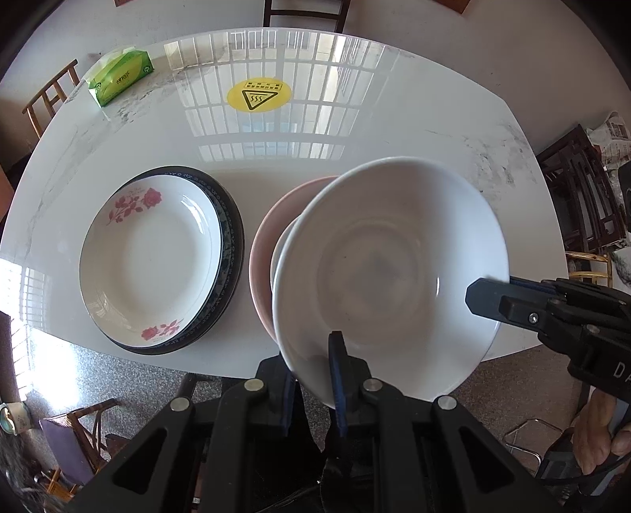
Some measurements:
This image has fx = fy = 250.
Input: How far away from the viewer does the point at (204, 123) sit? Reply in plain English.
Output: From the lens, the point at (204, 123) is about 276 millimetres away.
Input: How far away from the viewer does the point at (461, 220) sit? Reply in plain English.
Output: From the lens, the point at (461, 220) is about 106 millimetres away.
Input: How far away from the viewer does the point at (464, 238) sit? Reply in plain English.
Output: From the lens, the point at (464, 238) is about 110 millimetres away.
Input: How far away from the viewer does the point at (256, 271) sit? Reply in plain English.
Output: From the lens, the point at (256, 271) is about 160 millimetres away.
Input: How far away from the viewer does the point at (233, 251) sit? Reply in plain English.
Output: From the lens, the point at (233, 251) is about 205 millimetres away.
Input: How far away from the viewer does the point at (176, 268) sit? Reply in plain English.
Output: From the lens, the point at (176, 268) is about 208 millimetres away.
